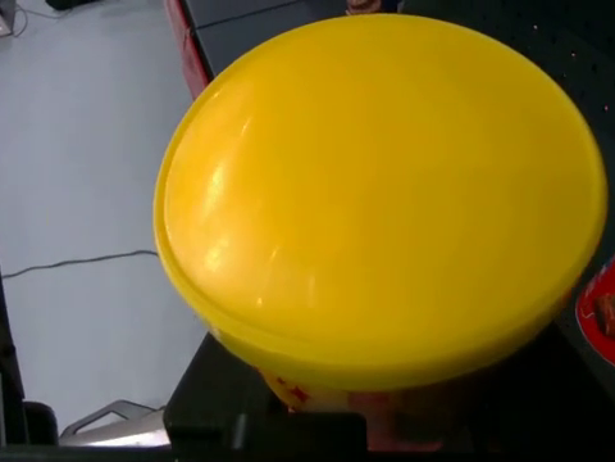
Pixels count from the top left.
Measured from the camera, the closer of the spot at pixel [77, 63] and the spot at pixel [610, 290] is the spot at pixel [610, 290].
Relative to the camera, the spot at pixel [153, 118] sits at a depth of 6 feet.
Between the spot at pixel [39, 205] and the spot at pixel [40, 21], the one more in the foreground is the spot at pixel [39, 205].
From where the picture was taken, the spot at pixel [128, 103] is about 6 feet away.
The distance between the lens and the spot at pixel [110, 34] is 7 feet.
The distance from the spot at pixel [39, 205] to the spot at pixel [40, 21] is 5 feet.
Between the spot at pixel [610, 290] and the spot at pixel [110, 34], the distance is 8 feet.
